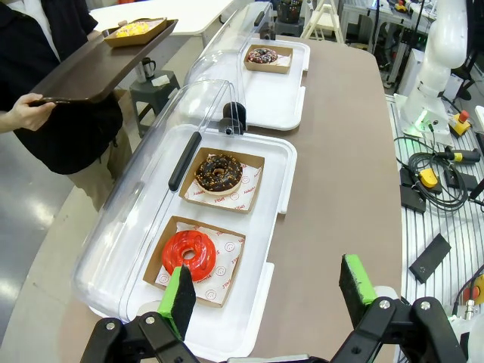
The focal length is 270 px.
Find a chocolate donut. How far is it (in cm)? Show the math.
Position in the image: (219, 174)
Edges: (195, 174), (241, 174)
Size in the image = 241 − 195 = 46 px
Actual size ≈ 9.2 cm
Distance = focal length × actual size ÷ size in the image = 270 × 9.2 ÷ 46 = 54.0 cm
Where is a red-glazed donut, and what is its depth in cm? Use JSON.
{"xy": [185, 241], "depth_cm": 45.0}
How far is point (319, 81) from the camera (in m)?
0.766
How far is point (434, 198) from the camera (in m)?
0.648
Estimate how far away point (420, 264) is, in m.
0.566
